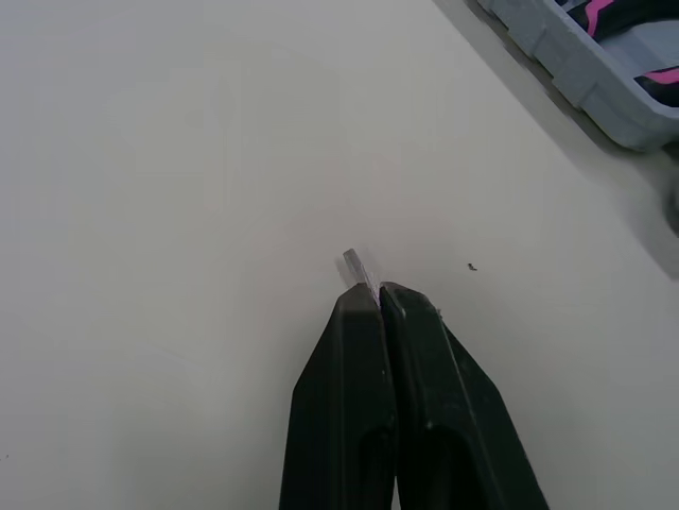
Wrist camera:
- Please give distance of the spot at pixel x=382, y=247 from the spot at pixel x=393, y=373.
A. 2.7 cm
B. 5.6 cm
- B
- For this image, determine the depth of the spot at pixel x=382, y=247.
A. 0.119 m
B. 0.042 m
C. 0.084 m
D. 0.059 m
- A
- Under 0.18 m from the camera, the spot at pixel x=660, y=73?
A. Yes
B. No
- A
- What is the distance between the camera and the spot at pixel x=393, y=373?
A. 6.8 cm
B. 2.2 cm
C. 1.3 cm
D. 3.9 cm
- A
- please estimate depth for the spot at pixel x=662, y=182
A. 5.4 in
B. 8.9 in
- A
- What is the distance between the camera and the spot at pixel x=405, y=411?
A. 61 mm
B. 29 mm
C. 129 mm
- A
